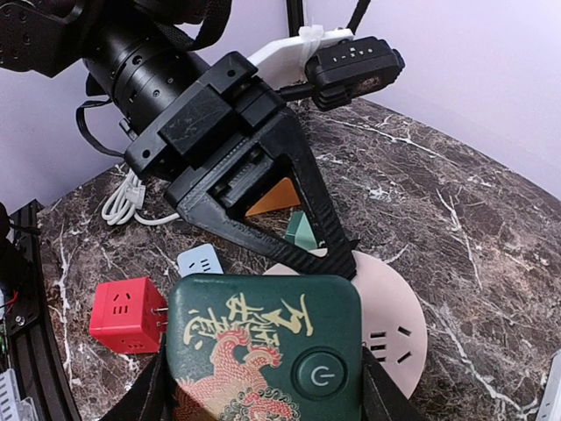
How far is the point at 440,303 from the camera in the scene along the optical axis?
0.907ft

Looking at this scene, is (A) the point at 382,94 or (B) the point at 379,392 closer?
(B) the point at 379,392

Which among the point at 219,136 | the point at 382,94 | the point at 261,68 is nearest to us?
the point at 219,136

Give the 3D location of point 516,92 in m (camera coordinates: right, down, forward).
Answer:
(0.416, -0.202, 0.367)

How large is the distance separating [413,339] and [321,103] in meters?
0.133

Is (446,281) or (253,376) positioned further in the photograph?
(446,281)

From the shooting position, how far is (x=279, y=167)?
135mm

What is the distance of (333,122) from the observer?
553mm

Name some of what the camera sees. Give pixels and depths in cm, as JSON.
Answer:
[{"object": "pink round socket", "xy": [394, 307], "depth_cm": 13.1}, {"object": "dark green square plug block", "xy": [264, 337], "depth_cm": 7.5}]

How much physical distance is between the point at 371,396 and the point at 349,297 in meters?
0.029

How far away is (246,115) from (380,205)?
311 mm

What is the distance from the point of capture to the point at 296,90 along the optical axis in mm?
154

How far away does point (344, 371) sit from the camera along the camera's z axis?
72 millimetres

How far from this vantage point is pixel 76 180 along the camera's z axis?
0.532m

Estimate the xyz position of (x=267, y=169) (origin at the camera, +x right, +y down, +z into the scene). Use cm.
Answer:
(-0.2, -1.8, 13.0)

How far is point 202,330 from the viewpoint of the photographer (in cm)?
7.5

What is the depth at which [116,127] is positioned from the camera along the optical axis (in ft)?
1.763

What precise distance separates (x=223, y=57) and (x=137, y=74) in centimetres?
5.6
